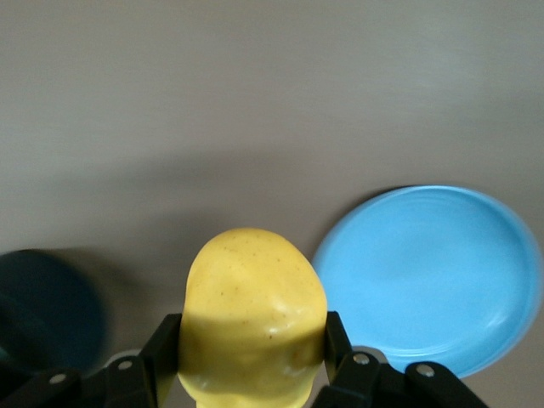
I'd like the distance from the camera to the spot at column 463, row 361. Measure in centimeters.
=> The camera is 31.6 centimeters from the spot at column 463, row 361.
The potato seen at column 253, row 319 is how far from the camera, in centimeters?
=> The potato seen at column 253, row 319 sits about 13.2 centimeters away.
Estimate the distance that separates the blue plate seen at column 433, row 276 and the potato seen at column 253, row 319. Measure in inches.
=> Around 9.2 inches, point to point.
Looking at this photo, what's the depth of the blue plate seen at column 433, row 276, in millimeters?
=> Its depth is about 305 millimeters.
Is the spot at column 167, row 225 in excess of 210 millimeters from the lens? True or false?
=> true
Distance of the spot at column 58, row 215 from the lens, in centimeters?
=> Around 32.6 centimeters.
